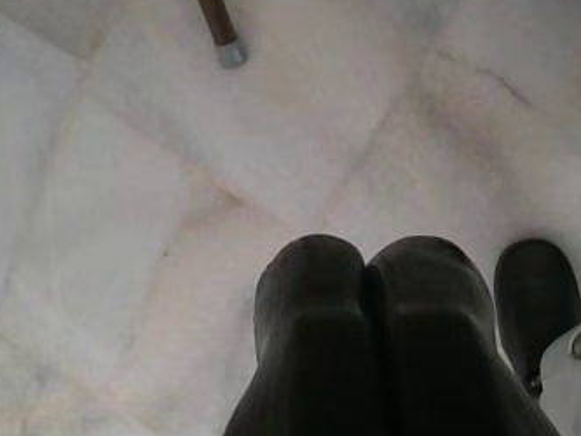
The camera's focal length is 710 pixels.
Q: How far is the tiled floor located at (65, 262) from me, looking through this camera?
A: ~69.6 cm.
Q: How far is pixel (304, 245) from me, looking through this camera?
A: ~9.9 cm.
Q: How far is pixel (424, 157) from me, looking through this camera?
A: ~62.5 cm.
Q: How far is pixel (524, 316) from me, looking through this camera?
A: ~56.4 cm.
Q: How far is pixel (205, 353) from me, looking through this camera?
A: ~67.1 cm.
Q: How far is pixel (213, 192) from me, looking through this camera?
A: ~66.3 cm.
